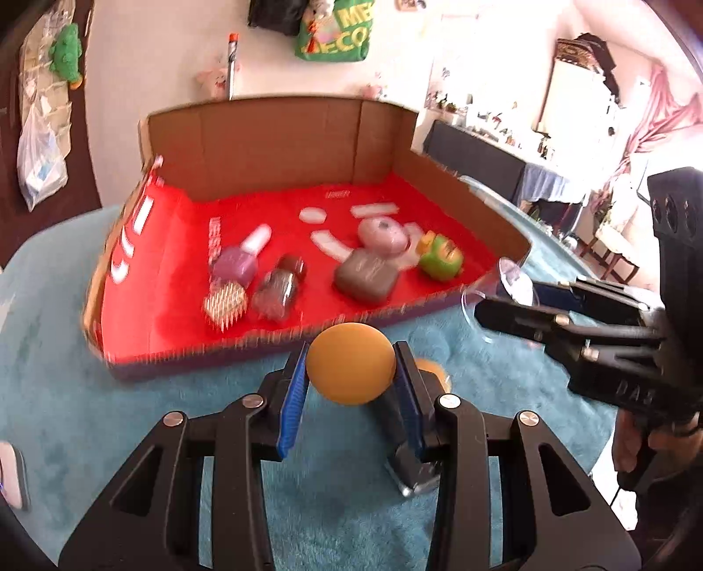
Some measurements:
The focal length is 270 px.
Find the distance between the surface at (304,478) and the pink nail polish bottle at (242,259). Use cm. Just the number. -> 16.8
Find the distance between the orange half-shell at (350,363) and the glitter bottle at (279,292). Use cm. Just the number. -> 9.9
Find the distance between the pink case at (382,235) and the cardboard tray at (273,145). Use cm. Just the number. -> 19.0
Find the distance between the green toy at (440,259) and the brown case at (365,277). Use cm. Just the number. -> 7.4
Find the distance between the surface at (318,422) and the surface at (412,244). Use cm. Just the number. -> 21.7
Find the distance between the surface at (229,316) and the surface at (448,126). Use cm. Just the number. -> 153.7
